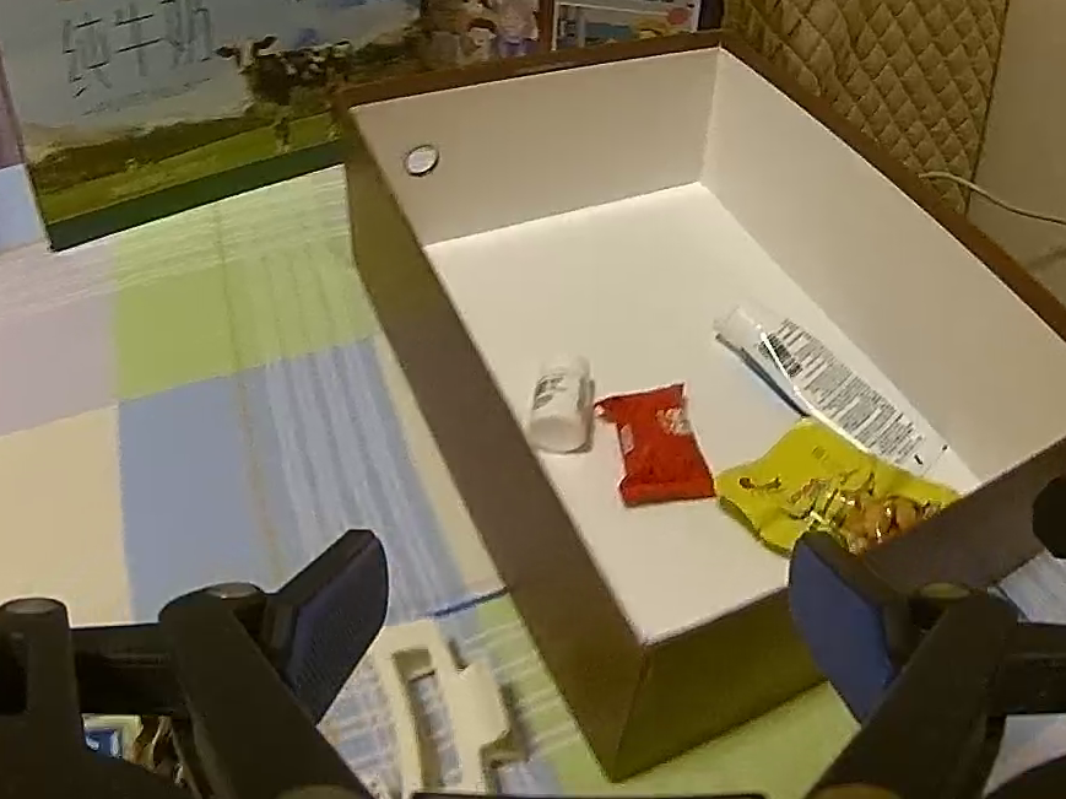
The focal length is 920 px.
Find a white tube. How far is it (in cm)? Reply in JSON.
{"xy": [831, 382], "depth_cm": 47.2}
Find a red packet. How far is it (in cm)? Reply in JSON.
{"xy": [659, 446], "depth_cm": 42.6}
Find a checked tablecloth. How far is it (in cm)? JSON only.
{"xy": [3, 431], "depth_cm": 41.2}
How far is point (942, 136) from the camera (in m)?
0.970
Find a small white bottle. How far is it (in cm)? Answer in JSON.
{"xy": [563, 403], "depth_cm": 43.1}
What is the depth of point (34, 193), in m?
0.488
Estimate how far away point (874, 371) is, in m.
0.499
